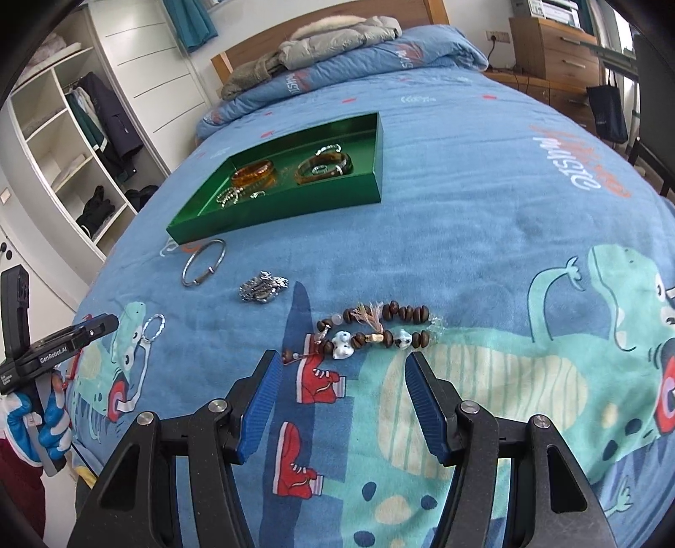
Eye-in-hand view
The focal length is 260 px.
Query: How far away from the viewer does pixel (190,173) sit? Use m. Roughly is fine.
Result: 0.63
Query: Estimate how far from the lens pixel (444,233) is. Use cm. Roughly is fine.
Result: 19
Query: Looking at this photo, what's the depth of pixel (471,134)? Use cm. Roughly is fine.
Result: 29
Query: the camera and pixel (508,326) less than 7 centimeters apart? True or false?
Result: false
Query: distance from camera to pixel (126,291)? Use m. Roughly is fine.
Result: 0.33
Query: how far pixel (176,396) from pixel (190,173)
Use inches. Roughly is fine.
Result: 28
